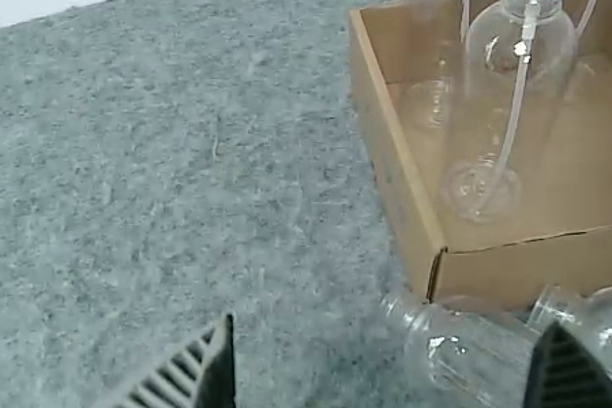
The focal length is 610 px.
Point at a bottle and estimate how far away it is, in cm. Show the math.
Pixel: (522, 44)
Opposite edges: (465, 42), (569, 74)
Span in the image = √((569 − 465)² + (74 − 42)²) = 109 px
True span ≈ 4.0 cm
Distance = focal length × true span / span in the image = 610 × 4.0 / 109 = 22.4 cm
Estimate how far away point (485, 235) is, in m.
0.276
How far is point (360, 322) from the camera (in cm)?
25.4
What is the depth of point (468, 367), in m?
0.239
